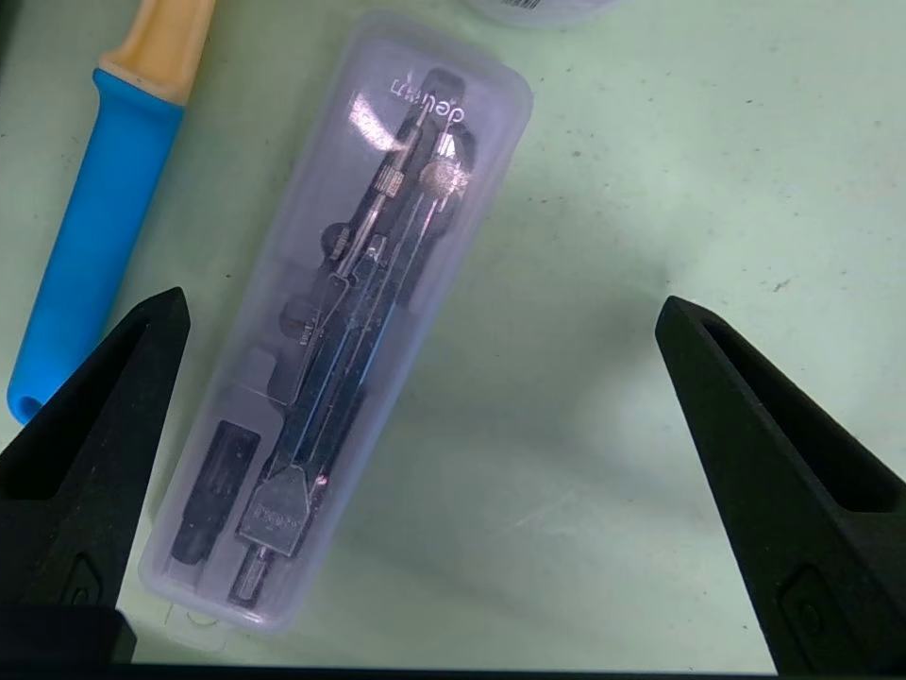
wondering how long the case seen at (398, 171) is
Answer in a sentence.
I make the case seen at (398, 171) about 14 centimeters.
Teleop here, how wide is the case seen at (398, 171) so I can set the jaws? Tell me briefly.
Roughly 4 centimeters.
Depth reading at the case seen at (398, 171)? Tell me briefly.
Somewhere near 13 centimeters.
